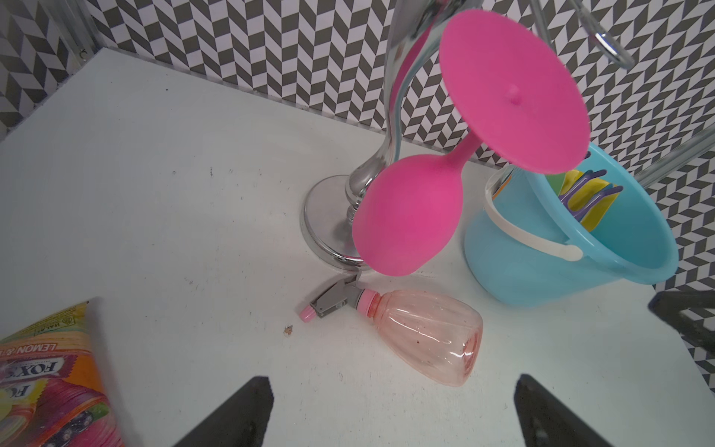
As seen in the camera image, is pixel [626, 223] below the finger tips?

no

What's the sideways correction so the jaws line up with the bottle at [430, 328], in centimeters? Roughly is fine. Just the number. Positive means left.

-6

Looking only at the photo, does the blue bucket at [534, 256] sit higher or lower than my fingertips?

higher

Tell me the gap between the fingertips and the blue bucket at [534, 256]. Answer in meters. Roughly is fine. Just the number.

0.28

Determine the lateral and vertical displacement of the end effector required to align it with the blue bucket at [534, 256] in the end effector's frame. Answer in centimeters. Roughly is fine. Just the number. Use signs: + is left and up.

-19, -7

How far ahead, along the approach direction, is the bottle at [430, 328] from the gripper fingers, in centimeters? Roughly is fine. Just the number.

13

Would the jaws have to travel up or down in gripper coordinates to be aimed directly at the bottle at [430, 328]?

down

